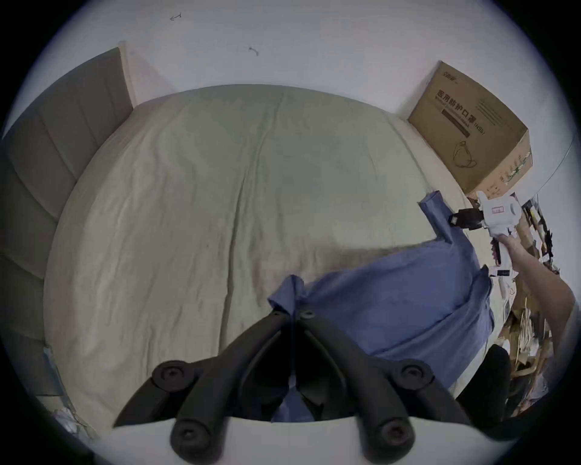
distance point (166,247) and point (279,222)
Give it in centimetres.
17.5 centimetres
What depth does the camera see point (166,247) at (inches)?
8.2 inches
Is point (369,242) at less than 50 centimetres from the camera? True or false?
True
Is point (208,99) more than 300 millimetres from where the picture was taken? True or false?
True
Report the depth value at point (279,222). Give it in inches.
10.1 inches
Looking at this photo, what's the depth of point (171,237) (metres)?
0.216 metres
